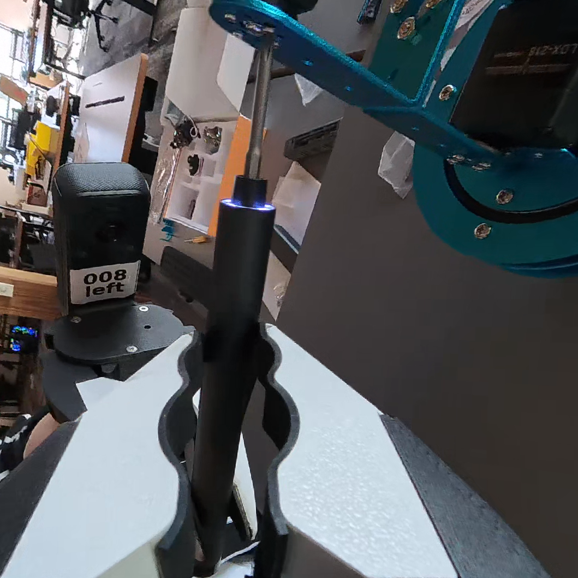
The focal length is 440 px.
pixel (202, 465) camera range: 14.5 centimetres
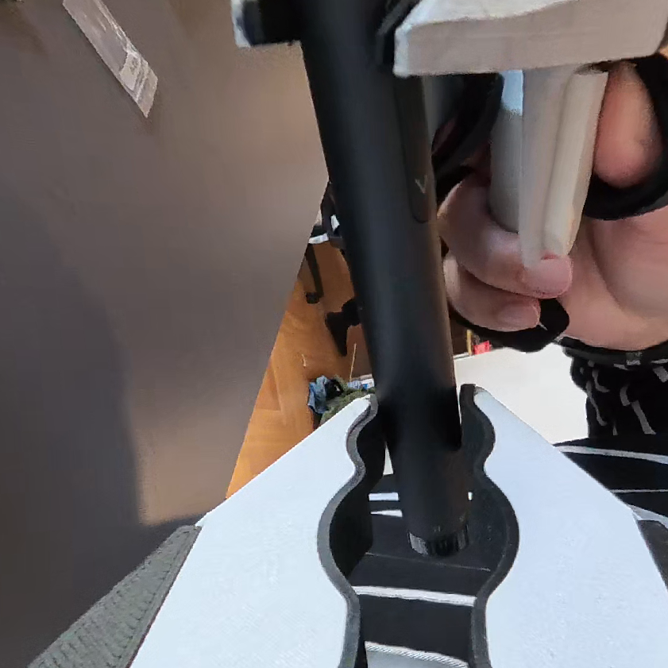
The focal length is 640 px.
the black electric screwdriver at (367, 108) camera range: 10.1 centimetres
